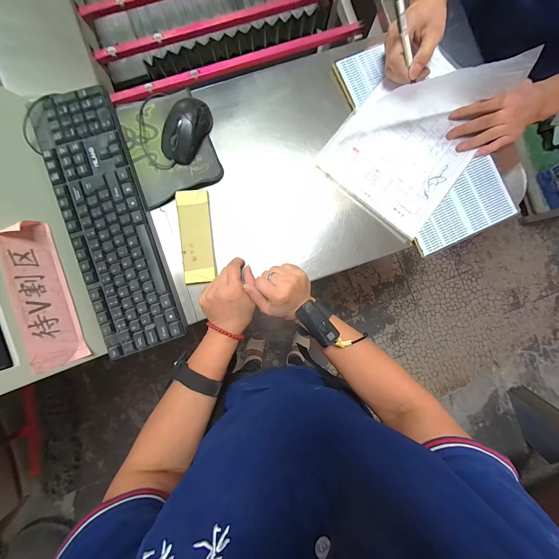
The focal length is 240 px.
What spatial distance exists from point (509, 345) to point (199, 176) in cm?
185.6

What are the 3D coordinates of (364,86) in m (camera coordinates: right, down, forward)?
(0.152, -0.343, 0.425)

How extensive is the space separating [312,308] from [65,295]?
36.3 centimetres

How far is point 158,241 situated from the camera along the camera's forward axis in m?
0.395

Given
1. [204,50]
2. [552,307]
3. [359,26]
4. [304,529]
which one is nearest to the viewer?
[304,529]

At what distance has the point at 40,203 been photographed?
360 mm

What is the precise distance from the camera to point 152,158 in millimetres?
402

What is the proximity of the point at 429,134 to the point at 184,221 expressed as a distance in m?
0.454

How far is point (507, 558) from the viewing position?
15.7 cm

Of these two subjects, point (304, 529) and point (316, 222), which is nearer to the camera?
point (304, 529)

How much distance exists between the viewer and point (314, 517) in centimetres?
17.7

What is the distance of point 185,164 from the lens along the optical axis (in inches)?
15.81

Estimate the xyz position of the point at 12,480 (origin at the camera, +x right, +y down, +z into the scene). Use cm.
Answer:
(-135.0, 101.8, 120.9)

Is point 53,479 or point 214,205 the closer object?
point 214,205

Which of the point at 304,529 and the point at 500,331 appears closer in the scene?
the point at 304,529

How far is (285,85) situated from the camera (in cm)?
42.9

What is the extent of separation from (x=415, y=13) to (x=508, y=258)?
1583 millimetres

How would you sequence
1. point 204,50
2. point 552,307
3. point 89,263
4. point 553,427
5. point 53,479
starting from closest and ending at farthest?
point 89,263, point 204,50, point 553,427, point 53,479, point 552,307

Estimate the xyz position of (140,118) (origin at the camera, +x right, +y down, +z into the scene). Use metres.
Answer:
(-0.238, -0.275, 0.410)

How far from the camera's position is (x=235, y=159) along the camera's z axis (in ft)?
1.373

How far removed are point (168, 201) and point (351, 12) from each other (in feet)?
2.057

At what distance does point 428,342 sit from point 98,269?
1.543 m

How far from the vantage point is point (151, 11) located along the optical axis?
2.232 feet
